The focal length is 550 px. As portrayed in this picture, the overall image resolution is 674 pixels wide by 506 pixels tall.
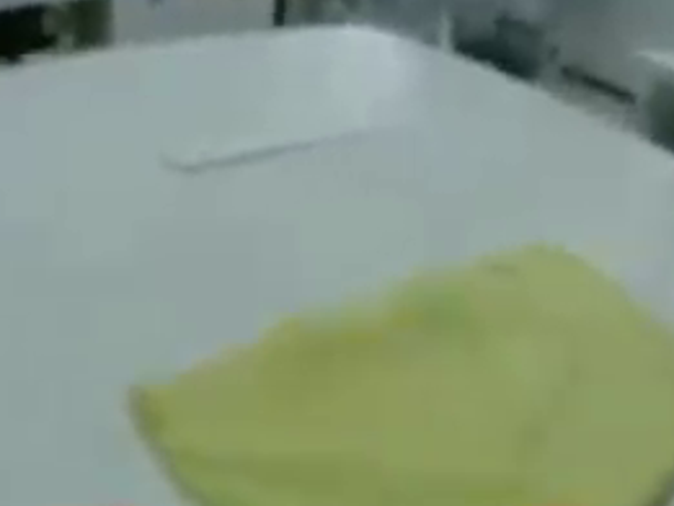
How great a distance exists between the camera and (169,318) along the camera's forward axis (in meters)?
0.338

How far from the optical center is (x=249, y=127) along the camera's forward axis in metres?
0.630

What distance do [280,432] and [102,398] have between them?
0.335ft

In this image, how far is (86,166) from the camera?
0.512 m

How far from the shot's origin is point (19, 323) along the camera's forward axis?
1.038 feet

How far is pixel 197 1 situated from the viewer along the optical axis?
2.208 meters

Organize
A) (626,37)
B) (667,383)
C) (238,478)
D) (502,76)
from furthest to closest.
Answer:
(626,37)
(502,76)
(667,383)
(238,478)

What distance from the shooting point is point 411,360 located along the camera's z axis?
327 millimetres

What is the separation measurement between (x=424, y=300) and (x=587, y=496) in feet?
0.576

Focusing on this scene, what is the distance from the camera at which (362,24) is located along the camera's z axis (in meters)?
2.269

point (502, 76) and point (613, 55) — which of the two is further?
point (613, 55)

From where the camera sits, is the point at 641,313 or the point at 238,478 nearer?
the point at 238,478

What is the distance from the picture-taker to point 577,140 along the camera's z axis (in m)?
0.743

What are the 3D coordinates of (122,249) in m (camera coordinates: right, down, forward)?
(-0.164, -0.004, 0.398)

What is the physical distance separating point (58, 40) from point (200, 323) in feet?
10.424

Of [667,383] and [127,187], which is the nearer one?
[667,383]

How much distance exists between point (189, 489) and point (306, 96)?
0.612 metres

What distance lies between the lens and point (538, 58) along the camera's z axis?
3.257 metres

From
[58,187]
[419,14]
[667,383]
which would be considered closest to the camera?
[667,383]

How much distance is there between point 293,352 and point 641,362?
247 millimetres

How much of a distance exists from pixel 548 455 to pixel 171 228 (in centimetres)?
32.4

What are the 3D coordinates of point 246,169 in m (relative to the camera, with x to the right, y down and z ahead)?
(-0.089, -0.084, 0.535)

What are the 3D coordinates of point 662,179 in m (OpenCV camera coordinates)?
(0.459, -0.110, 0.674)
